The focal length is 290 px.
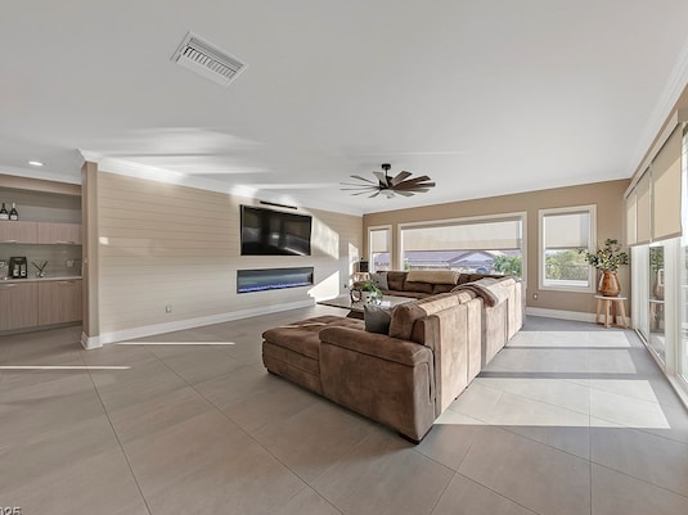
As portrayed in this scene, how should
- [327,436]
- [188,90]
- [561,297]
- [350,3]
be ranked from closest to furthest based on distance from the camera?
1. [350,3]
2. [327,436]
3. [188,90]
4. [561,297]

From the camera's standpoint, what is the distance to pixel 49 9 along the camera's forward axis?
5.72ft

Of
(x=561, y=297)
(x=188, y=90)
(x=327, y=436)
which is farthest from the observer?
(x=561, y=297)

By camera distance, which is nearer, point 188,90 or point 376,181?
point 188,90

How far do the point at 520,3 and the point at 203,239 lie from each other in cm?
529

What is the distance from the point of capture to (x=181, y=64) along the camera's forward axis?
2189 mm

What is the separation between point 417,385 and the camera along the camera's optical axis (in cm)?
187

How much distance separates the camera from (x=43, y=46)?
6.67ft

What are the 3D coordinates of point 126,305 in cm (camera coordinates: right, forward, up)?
(-318, 450, -70)

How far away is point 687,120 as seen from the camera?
1868 millimetres

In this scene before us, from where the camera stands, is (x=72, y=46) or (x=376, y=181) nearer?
(x=72, y=46)

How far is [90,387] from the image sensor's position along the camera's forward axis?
9.59 feet

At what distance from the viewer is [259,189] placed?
6.08 meters

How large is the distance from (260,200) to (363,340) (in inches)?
189

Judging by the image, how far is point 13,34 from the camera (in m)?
1.92

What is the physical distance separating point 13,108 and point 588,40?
4767 mm

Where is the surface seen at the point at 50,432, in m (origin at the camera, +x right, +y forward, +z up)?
(-2.07, 2.21, -1.24)

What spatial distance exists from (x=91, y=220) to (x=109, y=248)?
434mm

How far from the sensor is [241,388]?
9.18ft

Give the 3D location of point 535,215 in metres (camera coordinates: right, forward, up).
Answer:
(3.82, 5.55, 0.84)

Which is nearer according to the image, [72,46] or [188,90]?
[72,46]

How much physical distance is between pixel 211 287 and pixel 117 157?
2421mm

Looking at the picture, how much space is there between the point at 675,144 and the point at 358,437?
11.2 ft
